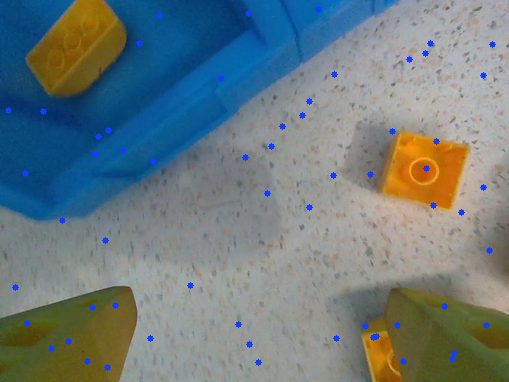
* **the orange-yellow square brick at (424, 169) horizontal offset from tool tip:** right 3.1 inches
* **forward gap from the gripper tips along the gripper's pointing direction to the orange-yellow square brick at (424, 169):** 2.8 inches
